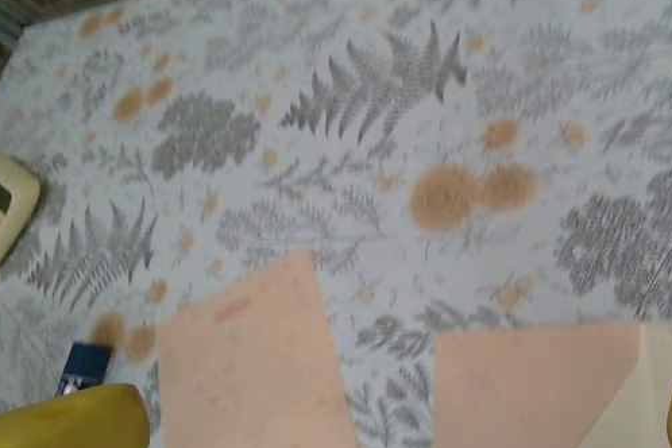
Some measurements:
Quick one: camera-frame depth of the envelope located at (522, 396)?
about 11 in
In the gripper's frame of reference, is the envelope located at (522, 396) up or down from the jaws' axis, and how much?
down 5 in
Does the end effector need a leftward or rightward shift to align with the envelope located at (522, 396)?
right
